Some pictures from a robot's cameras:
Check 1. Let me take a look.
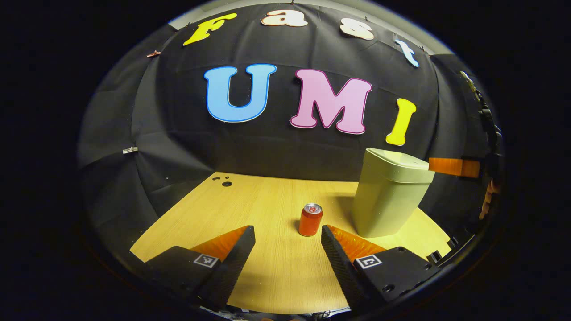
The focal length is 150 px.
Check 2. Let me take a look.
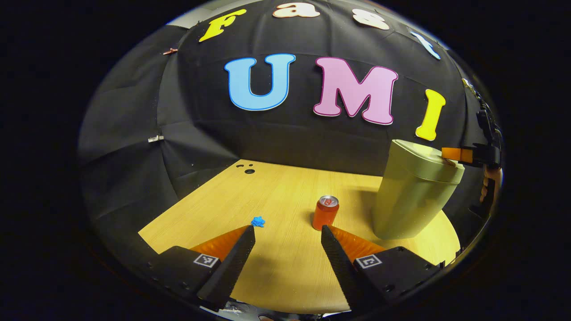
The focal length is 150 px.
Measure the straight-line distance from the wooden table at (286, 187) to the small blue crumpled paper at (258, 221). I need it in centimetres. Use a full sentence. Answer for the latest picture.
distance from the wooden table at (286, 187) to the small blue crumpled paper at (258, 221) is roughly 24.2 cm
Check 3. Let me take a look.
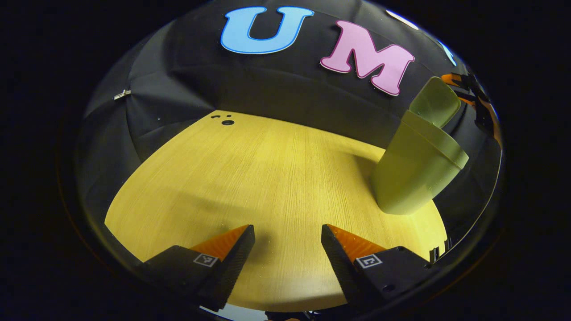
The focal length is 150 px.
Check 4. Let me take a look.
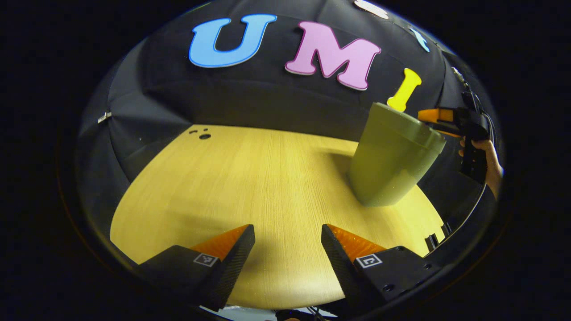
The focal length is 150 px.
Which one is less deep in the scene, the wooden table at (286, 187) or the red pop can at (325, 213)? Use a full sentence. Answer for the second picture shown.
Comparing the wooden table at (286, 187) with the red pop can at (325, 213), the nearer to the camera is the red pop can.
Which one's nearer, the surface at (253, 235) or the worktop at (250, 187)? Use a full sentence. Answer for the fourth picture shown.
Of the surface at (253, 235) and the worktop at (250, 187), the one in front from the camera's view is the surface at (253, 235).
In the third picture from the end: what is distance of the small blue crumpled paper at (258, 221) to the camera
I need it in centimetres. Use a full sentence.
The distance from the camera to the small blue crumpled paper at (258, 221) is 38.1 cm.
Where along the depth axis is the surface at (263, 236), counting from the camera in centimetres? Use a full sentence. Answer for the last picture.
The camera sees the surface at (263, 236) at a depth of 24.5 cm.
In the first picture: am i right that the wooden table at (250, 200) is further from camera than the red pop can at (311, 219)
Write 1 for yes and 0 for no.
1
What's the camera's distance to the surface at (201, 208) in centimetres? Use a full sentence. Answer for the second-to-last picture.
The estimated depth of the surface at (201, 208) from the camera is 23.3 cm.
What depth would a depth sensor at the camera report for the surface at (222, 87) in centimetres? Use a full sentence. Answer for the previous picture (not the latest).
From where the picture was taken, the surface at (222, 87) is about 50.3 cm away.
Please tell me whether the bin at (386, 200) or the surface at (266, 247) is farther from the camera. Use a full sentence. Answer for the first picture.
For the bin at (386, 200) versus the surface at (266, 247), the deeper object is the surface at (266, 247).
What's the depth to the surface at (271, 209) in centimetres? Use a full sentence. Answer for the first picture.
The camera is separated from the surface at (271, 209) by 51.3 cm.
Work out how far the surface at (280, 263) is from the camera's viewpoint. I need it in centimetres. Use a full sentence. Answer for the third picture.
From the lens, the surface at (280, 263) is about 18.3 cm away.
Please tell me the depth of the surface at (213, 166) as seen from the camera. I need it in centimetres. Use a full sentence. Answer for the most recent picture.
In camera coordinates, the surface at (213, 166) has a depth of 40.3 cm.
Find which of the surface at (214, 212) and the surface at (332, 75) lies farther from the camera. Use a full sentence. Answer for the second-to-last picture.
Out of the surface at (214, 212) and the surface at (332, 75), the one further from the camera is the surface at (332, 75).
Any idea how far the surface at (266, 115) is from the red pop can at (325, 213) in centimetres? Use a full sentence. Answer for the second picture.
The actual distance between the surface at (266, 115) and the red pop can at (325, 213) is close to 53.9 cm.
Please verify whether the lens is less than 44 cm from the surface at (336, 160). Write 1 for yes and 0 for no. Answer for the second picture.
0
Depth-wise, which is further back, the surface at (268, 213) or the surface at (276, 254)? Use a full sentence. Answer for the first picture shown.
Between the surface at (268, 213) and the surface at (276, 254), the object deeper in the scene is the surface at (268, 213).
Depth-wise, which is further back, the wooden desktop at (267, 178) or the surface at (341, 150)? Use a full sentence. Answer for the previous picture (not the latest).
Between the wooden desktop at (267, 178) and the surface at (341, 150), the object deeper in the scene is the surface at (341, 150).
